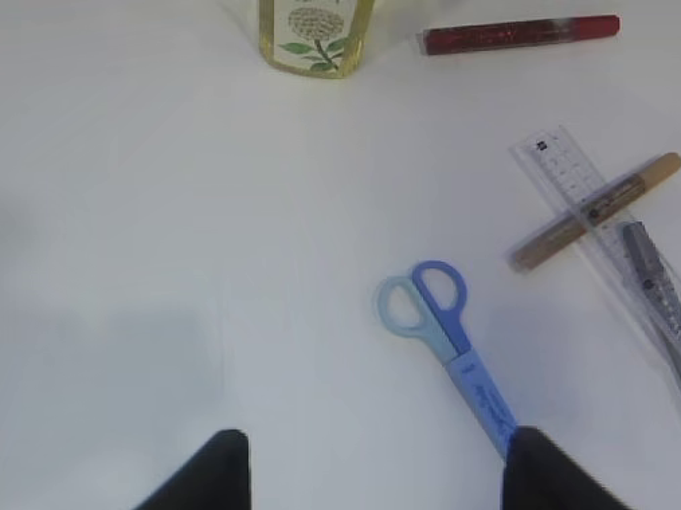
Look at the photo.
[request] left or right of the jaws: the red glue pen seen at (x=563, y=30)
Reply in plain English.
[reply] The lateral correction needed for the red glue pen seen at (x=563, y=30) is to the right.
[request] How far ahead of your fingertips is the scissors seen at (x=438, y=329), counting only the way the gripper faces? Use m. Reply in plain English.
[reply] Moving straight along its axis, the tool tip reaches the level of the scissors seen at (x=438, y=329) after 0.225 m.
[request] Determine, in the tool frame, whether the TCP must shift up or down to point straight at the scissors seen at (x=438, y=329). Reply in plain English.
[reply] In the gripper frame, the vertical direction toward the scissors seen at (x=438, y=329) is down.
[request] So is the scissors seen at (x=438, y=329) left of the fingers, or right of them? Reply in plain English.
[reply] With respect to the fingers, the scissors seen at (x=438, y=329) is located on the right.
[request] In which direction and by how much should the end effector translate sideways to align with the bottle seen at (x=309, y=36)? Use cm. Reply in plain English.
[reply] Lining my fingers up with the bottle seen at (x=309, y=36) takes a sideways move of 3.4 cm left.
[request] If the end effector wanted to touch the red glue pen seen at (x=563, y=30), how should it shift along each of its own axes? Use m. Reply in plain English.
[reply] The fingertips will meet the red glue pen seen at (x=563, y=30) after a gripper-frame move of 0.120 m right, 0.081 m up and 0.352 m forward.
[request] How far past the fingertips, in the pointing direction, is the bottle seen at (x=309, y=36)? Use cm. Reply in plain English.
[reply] The bottle seen at (x=309, y=36) lies ahead of the gripper tips, along the gripper axis, by 28.0 cm.
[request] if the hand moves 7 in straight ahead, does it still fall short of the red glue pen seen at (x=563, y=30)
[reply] yes
